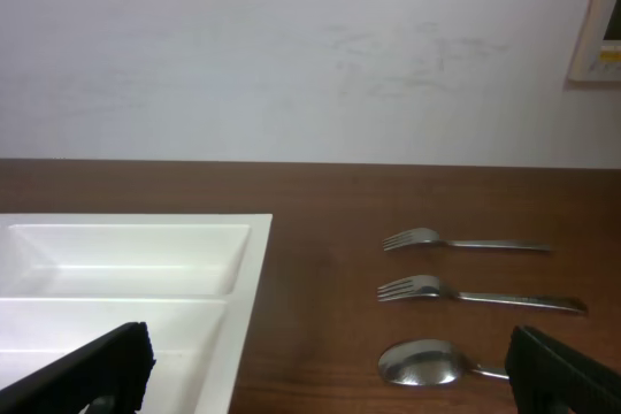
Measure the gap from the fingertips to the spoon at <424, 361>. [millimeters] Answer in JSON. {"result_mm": 223}
